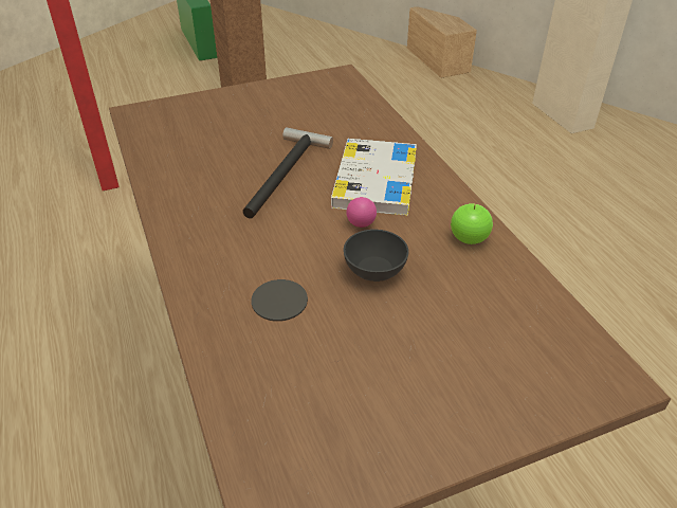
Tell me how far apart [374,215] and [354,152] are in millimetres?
224

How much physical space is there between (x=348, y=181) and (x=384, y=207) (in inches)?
3.85

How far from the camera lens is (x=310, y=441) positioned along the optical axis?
0.879m

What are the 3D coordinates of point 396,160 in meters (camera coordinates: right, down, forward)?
(0.120, -0.195, 1.350)

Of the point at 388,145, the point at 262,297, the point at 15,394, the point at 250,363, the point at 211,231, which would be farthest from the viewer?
the point at 15,394

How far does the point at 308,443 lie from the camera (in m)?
0.876

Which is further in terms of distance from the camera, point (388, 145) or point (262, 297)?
point (388, 145)

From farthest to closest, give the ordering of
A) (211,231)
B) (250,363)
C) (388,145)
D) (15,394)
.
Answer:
(15,394)
(388,145)
(211,231)
(250,363)

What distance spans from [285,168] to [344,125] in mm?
246

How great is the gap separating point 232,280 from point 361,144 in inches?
18.15

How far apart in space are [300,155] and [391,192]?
0.239 metres

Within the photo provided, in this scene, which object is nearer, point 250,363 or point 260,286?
point 250,363

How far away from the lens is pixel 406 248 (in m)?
1.108

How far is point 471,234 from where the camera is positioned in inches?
45.16

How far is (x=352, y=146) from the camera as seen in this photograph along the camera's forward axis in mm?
1389

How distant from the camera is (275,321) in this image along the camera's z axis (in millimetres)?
1044

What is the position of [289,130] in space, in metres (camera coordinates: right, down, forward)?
(-0.109, -0.273, 1.438)

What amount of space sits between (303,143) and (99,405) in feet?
3.427

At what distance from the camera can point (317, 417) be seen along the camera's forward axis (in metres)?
0.908

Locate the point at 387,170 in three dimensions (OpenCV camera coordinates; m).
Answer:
(0.100, -0.169, 1.321)

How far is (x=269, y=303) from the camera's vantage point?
1.069 metres

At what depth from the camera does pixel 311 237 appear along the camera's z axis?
3.942 feet

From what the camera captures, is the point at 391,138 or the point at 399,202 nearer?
the point at 399,202
